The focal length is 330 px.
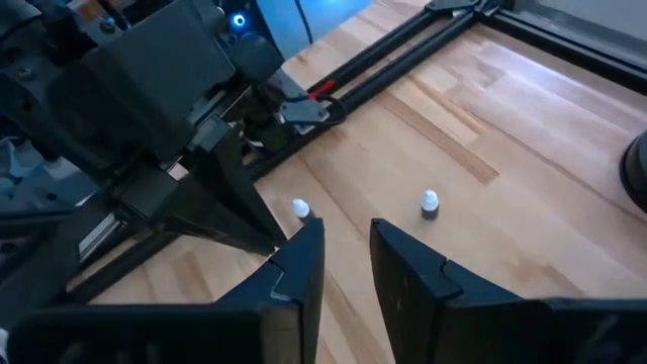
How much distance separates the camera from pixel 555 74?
41.7 cm

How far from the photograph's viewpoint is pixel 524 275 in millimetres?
311

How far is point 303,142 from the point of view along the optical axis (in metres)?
0.469

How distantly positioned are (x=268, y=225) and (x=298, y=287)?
0.445ft

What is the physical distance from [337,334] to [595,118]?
375mm

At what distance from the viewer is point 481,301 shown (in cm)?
5.9

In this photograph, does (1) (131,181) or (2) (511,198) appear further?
(2) (511,198)

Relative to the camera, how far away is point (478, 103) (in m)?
0.427

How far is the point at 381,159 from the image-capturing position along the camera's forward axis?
425 mm

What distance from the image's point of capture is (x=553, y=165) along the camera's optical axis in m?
0.358

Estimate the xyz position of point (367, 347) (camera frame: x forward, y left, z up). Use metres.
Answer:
(0.317, -0.044, -0.161)

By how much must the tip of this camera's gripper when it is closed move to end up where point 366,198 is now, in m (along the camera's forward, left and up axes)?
(0.293, -0.043, -0.003)

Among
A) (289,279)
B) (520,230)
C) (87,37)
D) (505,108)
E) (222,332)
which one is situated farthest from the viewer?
(505,108)

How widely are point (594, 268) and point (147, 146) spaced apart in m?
0.372

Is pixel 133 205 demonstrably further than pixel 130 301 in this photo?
No

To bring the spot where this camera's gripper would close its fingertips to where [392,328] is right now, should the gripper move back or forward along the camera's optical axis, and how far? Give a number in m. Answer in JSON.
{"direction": "back", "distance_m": 0.020}

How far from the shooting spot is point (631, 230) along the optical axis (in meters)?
0.306

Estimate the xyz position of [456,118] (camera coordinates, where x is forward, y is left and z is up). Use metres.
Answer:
(0.425, -0.173, 0.080)

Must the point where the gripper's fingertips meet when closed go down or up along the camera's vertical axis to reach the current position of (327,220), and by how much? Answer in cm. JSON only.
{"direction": "down", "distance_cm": 3.0}

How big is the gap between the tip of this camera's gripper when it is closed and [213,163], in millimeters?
97

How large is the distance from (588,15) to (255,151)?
0.483 m

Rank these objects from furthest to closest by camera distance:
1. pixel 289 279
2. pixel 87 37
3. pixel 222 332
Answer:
pixel 87 37, pixel 289 279, pixel 222 332

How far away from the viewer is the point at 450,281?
0.067 metres

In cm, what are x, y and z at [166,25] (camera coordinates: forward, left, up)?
(11.6, 5.5, 5.5)

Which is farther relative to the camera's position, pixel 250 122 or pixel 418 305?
pixel 250 122

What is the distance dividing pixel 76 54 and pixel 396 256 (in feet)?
0.517
